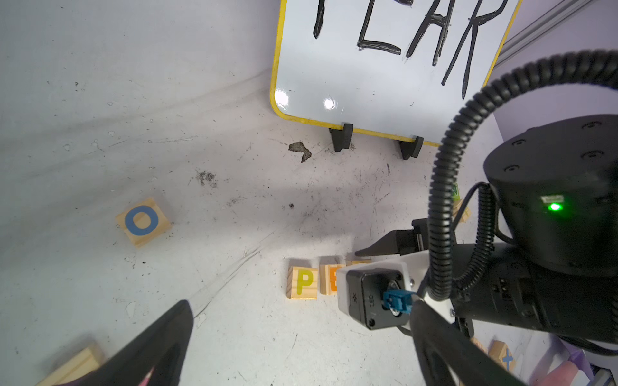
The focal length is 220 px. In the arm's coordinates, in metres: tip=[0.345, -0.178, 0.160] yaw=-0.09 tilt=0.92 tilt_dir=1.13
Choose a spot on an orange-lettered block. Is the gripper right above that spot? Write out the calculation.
Orange-lettered block: at (327, 270)
Going straight down, the gripper lands at: (246, 295)
Gap right in the picture ≈ 0.084 m
Gap up in the picture ≈ 0.023 m
Picture right, in the arm's axes = (cos(yaw), sin(yaw)) = (cos(-0.09), sin(-0.09)) = (0.996, -0.090)
Picture up, in the arm's axes = (-sin(yaw), cos(yaw)) = (0.090, 0.996)
Move = gap right · picture right + gap up · picture up = 0.084 · (0.996, -0.090) + 0.023 · (0.090, 0.996) = (0.086, 0.015) m
Goal = tip + move = (0.345, -0.178) + (0.086, 0.015) = (0.431, -0.163) m
Distance to move = √(0.086² + 0.015²) = 0.087 m
Lined up (within 0.02 m)? 0.087 ≥ 0.02, so no
